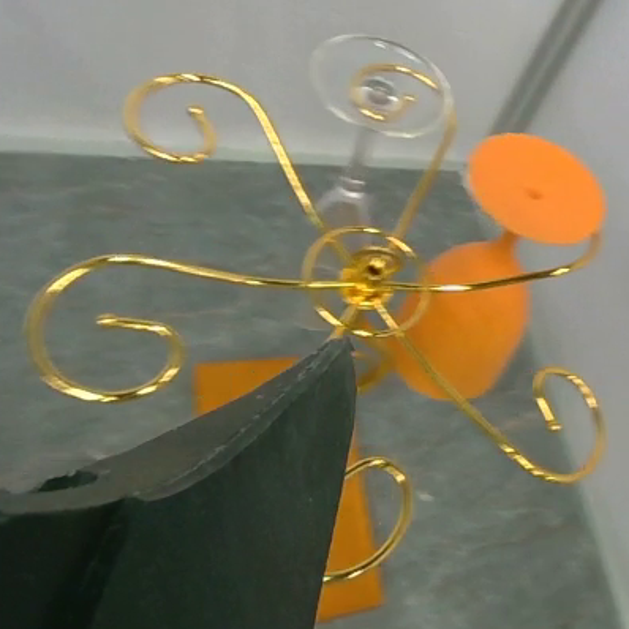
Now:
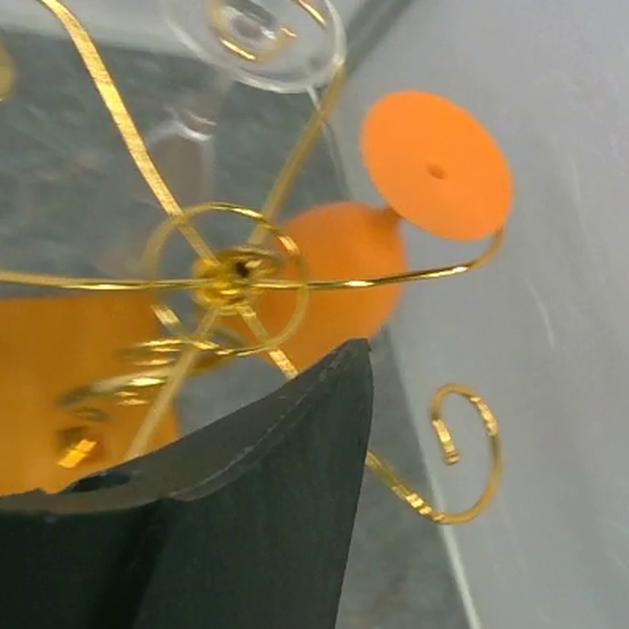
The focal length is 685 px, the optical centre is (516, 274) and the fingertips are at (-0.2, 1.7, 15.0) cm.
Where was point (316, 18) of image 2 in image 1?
[428, 84]
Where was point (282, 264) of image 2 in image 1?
[401, 262]
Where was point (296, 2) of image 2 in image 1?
[411, 75]
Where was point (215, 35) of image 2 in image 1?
[355, 107]
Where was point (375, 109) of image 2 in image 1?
[479, 149]
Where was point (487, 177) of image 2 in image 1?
[579, 195]
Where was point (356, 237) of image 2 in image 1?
[481, 263]
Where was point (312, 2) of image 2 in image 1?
[424, 73]
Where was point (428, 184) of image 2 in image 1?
[528, 205]
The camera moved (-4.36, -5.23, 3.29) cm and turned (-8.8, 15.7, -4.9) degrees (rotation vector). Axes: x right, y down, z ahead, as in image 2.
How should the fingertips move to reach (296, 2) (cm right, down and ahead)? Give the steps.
In image 1: (411, 75)
Lens distortion: small
Without the rotation = (411, 75) rotated by (8.8, -15.7, 4.9) degrees = (217, -87)
Shift in y = -87 - 2 = -89 px
Pixels from centre = -87 - 274 = -361 px
Depth = (focal length × move down - pixels from centre × move ahead) / shift = (685 × (-5.23) - (-361) × 3.29) / (-89) = (-3582.55 - (-1187.69)) / (-89) = -2394.86 / (-89) = 26.9 cm
Right of the camera = (x - centre x) × depth / focal length = (296 - 516) × 26.9 / 685 = -8.6 cm
Down from the camera = (y - centre y) × depth / focal length = (2 - 274) × 26.9 / 685 = -10.7 cm
From the fingertips = (right, down, depth) - fingertips = (-8.6, -10.7, 26.9) - (-0.2, 1.7, 15.0) = (-8.4, -12.4, 11.9) cm
Between the fingers? no
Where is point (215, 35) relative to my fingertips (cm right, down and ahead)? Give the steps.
In image 1: (355, 107)
Lens distortion: small
Without the rotation = (355, 107) rotated by (8.8, -15.7, 4.9) degrees = (144, -61)
Shift in y = -61 - 35 = -96 px
Pixels from centre = -61 - 274 = -335 px
Depth = (focal length × move down - pixels from centre × move ahead) / shift = (685 × (-5.23) - (-335) × 3.29) / (-96) = (-3582.55 - (-1102.15)) / (-96) = -2480.4 / (-96) = 25.8 cm
Right of the camera = (x - centre x) × depth / focal length = (215 - 516) × 25.8 / 685 = -11.3 cm
Down from the camera = (y - centre y) × depth / focal length = (35 - 274) × 25.8 / 685 = -9.0 cm
From the fingertips = (right, down, depth) - fingertips = (-11.3, -9.0, 25.8) - (-0.2, 1.7, 15.0) = (-11.1, -10.7, 10.8) cm
Between the fingers? no
